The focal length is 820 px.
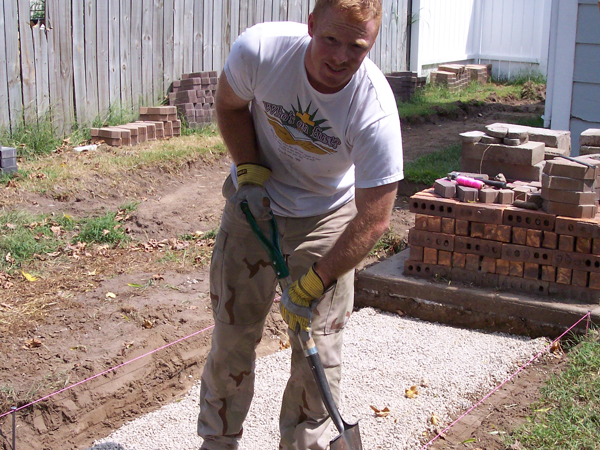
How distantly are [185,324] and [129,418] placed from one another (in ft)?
2.62

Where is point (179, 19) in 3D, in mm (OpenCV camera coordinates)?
(-1583, -2695, 10821)

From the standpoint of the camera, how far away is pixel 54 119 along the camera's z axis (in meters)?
9.32

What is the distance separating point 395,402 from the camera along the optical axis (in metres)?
4.46

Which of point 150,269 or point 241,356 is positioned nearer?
point 241,356

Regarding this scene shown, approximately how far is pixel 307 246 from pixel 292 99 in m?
0.62

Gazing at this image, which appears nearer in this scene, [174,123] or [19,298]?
[19,298]

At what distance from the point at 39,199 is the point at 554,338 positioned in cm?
457

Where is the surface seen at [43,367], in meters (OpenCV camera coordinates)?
(-1.42, 0.79, 4.48)

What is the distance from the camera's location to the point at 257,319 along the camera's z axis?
11.6 feet

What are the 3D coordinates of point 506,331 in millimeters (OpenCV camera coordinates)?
(1342, 692, 5312)

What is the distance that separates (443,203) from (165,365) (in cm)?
212

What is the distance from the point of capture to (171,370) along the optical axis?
4.84 metres

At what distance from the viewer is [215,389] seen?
11.8ft

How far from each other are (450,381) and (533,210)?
4.37ft

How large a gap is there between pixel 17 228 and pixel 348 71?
418cm

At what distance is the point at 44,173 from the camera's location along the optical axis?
7.99 metres

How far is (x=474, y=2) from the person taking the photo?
16.3 meters

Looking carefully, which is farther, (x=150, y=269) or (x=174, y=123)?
(x=174, y=123)

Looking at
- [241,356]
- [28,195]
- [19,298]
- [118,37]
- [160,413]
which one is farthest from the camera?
[118,37]

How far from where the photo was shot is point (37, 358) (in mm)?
4553

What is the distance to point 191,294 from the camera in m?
5.58

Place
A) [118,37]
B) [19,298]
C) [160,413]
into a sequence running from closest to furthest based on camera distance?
[160,413], [19,298], [118,37]
